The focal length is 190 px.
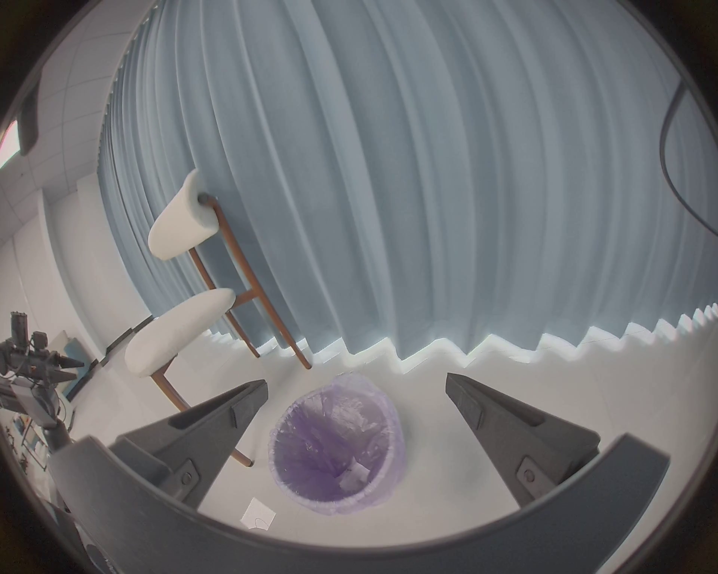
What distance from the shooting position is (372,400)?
1.053 feet

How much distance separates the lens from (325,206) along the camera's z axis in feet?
1.722

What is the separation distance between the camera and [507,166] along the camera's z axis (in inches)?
12.00

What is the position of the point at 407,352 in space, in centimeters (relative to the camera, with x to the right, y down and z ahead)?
(18.1, 24.1, 67.7)

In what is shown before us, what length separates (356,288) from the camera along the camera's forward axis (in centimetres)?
64.7

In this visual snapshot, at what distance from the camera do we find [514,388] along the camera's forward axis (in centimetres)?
43.0

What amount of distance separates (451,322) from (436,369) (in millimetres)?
166

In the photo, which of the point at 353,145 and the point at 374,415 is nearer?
the point at 374,415

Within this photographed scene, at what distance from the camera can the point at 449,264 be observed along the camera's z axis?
0.505 meters

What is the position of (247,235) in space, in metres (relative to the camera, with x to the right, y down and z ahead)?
(-0.395, -0.183, 0.618)

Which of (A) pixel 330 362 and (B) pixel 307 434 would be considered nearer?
(B) pixel 307 434

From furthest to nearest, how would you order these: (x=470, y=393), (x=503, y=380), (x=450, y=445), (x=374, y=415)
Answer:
(x=503, y=380)
(x=450, y=445)
(x=374, y=415)
(x=470, y=393)

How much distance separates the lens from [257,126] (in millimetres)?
416

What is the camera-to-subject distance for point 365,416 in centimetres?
30.9

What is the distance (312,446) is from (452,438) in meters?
0.349

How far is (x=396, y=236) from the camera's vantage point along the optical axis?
482 mm

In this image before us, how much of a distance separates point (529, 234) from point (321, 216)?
55.3 centimetres

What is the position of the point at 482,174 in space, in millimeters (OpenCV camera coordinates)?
(267, -241, 333)

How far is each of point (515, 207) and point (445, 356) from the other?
0.514 meters

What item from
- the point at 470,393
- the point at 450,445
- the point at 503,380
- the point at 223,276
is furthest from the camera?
the point at 223,276

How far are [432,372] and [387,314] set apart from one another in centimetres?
25.0

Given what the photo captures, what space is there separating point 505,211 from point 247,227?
0.773 metres

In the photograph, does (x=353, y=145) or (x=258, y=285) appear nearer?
(x=353, y=145)
